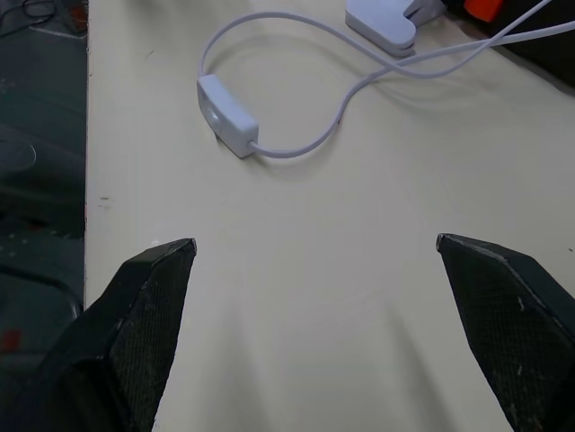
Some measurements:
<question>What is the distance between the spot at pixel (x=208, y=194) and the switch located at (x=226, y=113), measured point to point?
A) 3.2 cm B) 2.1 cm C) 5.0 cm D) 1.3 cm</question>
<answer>C</answer>
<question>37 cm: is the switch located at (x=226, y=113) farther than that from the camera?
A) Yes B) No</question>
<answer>B</answer>
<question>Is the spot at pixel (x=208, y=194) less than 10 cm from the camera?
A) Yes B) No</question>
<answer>B</answer>
